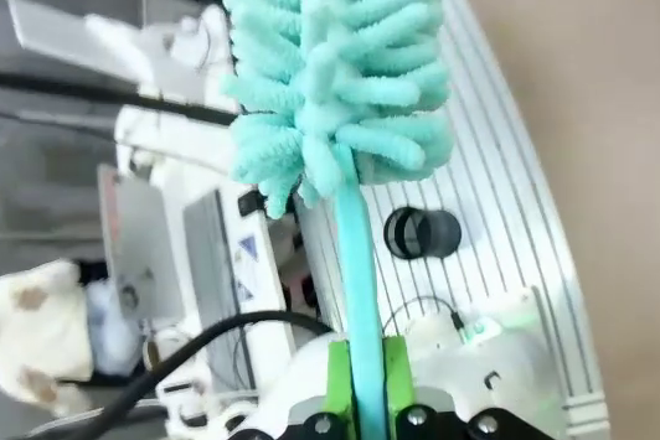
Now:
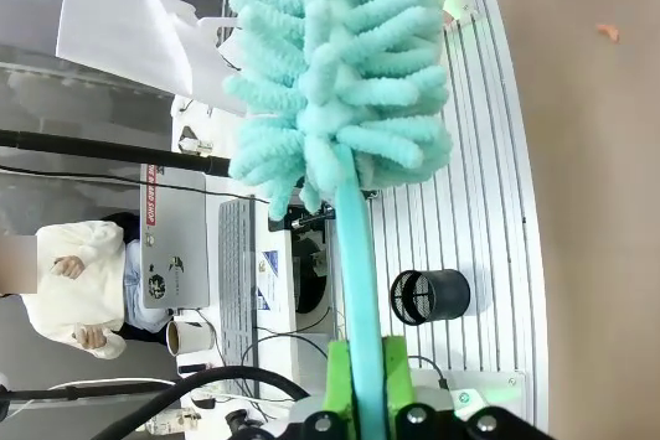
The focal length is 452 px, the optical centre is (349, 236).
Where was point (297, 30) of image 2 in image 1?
moved
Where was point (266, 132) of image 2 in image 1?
moved
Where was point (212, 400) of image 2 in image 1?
[204, 416]
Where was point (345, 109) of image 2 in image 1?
moved
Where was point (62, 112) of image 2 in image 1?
[0, 170]
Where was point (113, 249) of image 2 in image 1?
[69, 295]
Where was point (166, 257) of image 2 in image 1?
[135, 267]
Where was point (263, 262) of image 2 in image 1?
[239, 251]
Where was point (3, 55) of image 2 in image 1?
out of view
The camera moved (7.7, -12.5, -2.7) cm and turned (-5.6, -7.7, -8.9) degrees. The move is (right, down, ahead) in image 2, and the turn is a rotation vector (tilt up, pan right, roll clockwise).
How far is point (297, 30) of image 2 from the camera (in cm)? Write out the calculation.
Match in image 1: it moved, so can't triangulate
Depth ≈ 12.5 cm
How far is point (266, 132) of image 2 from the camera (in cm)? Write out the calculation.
Match in image 1: it moved, so can't triangulate
Depth ≈ 12.7 cm
